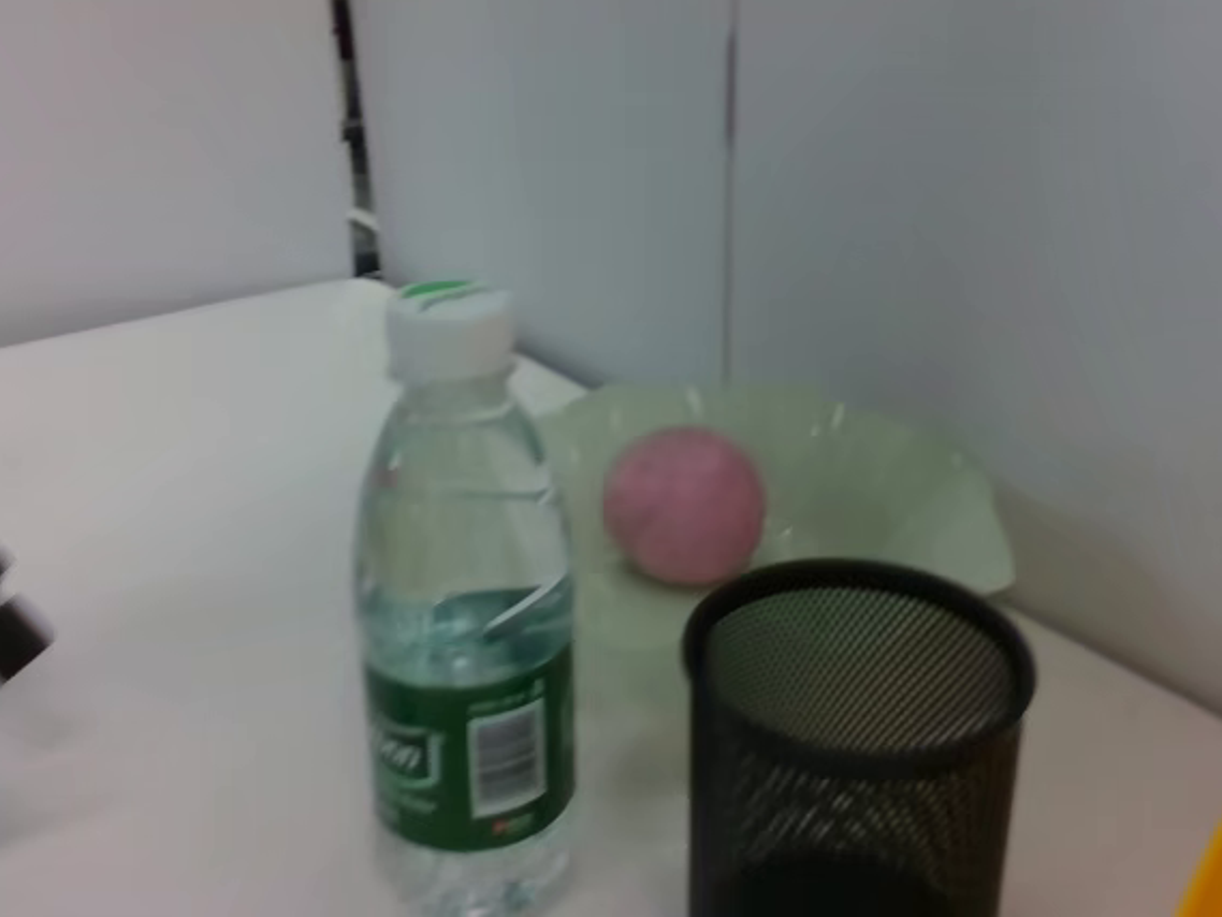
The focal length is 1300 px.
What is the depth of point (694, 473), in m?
0.51
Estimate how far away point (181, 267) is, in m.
0.88
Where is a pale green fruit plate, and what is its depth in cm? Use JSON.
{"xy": [864, 486], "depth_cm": 54.1}
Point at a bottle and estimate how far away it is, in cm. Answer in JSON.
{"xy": [462, 542], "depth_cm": 33.2}
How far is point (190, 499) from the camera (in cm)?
62.2
